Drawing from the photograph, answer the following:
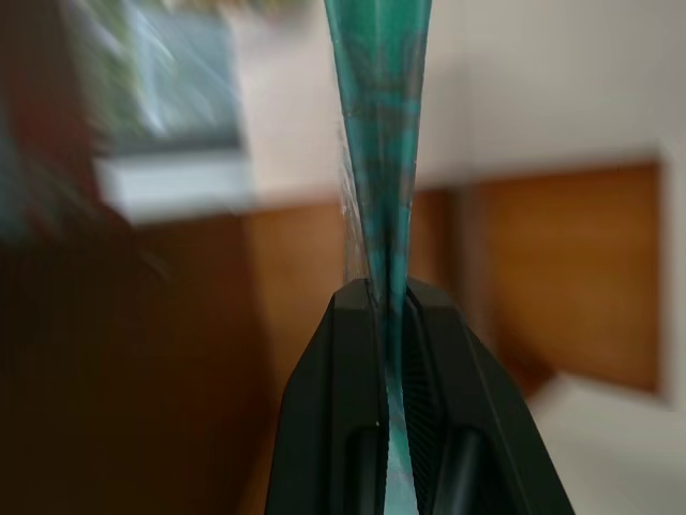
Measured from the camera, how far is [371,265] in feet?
0.27

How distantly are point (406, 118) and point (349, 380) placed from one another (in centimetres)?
4.8

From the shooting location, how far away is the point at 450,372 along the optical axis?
64mm

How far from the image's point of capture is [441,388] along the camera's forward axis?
63 millimetres

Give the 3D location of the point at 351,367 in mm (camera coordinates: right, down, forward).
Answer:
(1, 17, 66)

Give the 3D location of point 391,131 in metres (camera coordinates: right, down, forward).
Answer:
(0.009, -0.024, 0.079)

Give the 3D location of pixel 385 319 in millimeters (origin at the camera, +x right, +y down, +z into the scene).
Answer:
(8, 12, 82)

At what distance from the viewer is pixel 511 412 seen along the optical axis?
0.202 ft

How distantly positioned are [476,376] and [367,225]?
34 millimetres

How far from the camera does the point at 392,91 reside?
7.9 cm

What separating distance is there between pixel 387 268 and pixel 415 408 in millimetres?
26

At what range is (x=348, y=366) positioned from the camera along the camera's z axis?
66mm

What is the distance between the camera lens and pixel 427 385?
0.216ft

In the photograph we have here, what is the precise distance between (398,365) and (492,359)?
2.1 centimetres

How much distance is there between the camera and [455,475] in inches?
2.42

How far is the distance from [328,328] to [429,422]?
0.02 m

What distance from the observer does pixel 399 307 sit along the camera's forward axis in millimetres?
82
